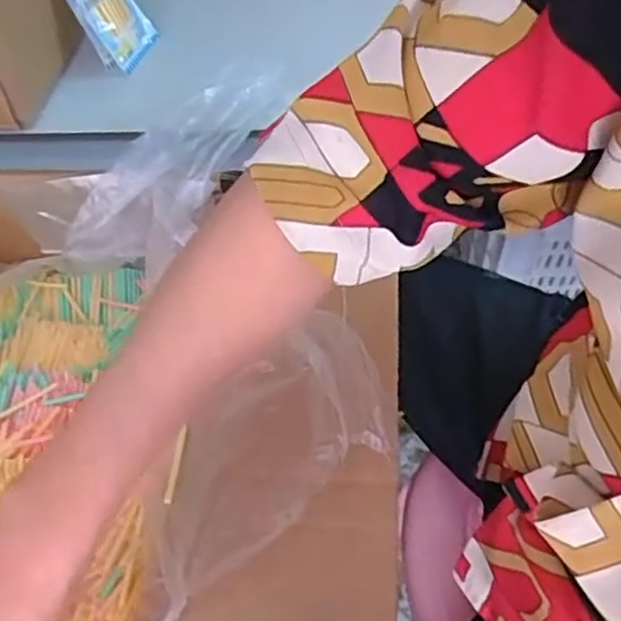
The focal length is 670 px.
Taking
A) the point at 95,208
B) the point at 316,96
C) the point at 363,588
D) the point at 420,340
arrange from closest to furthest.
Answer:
the point at 316,96
the point at 363,588
the point at 95,208
the point at 420,340

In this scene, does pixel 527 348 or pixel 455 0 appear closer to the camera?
pixel 455 0

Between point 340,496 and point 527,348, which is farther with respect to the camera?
point 527,348

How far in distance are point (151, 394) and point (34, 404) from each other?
224 millimetres

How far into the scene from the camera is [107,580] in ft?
1.26

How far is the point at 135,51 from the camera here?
0.65m

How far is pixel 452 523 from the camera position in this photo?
1.967 ft

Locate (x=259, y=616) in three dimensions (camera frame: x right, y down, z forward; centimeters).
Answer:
(-2.6, 15.4, 33.9)

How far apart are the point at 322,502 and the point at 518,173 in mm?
198

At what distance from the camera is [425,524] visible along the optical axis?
0.61 metres

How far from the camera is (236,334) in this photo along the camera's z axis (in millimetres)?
304

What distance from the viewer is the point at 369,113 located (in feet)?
0.87

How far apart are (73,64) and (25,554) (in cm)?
60.2

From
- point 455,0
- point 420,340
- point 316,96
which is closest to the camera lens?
point 455,0

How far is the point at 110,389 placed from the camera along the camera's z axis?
0.30 m

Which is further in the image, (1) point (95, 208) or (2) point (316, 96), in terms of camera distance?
(1) point (95, 208)

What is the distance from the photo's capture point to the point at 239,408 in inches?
15.39

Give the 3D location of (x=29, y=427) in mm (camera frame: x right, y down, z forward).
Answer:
(-194, 81, 464)

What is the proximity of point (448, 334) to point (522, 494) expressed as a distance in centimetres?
24.5

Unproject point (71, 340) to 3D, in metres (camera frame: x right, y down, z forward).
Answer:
(-0.200, 0.025, 0.559)

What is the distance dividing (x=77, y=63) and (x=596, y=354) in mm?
644

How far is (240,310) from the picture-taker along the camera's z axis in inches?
11.82

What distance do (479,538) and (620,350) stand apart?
0.22 meters
